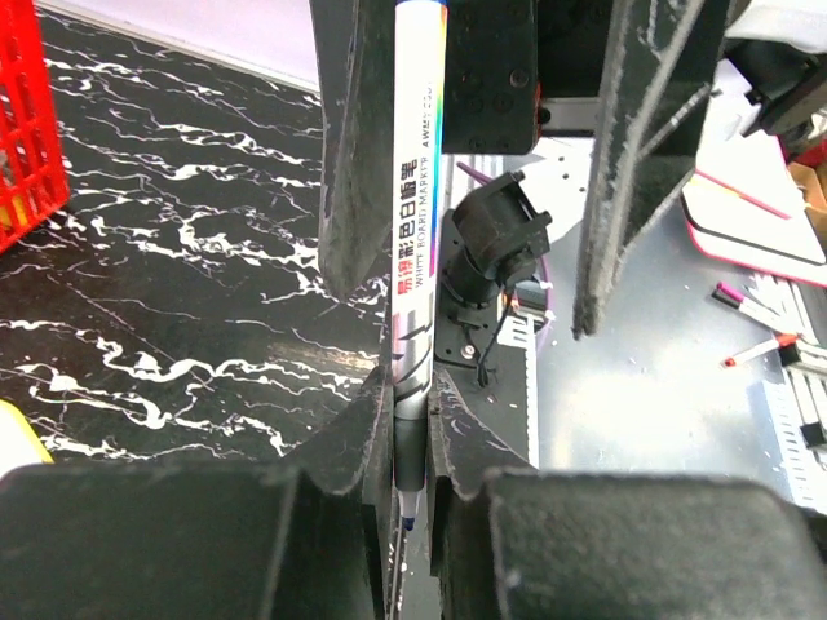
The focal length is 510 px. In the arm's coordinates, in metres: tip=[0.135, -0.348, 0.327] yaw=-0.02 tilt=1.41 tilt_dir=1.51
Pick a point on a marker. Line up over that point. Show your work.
Marker: pixel (408, 394)
Spot straight below the gripper: (297, 527)
Gap right in the picture: about -0.006 m, after correcting for the viewing angle (in raw pixels, the point is right of the landing spot)
Gap up in the picture: about -0.013 m, after correcting for the viewing angle (in raw pixels, the point is above the landing spot)
Picture right, in the arm's axes = (cos(yaw), sin(yaw)) = (cos(-0.02), sin(-0.02)) = (1.000, -0.020)
Picture up, in the arm's axes = (-sin(yaw), cos(yaw)) = (0.020, 1.000)
Move = gap right * picture right + gap up * picture up = -0.006 * (1.000, -0.020) + (-0.013) * (0.020, 1.000) = (-0.006, -0.013) m
Target = tip + move = (0.135, -0.348) + (-0.006, -0.013) = (0.129, -0.361) m
Distance to move = sqrt((-0.006)^2 + (-0.013)^2) = 0.014 m
Lined up to begin with (within 0.02 m)? 0.014 < 0.02, so yes
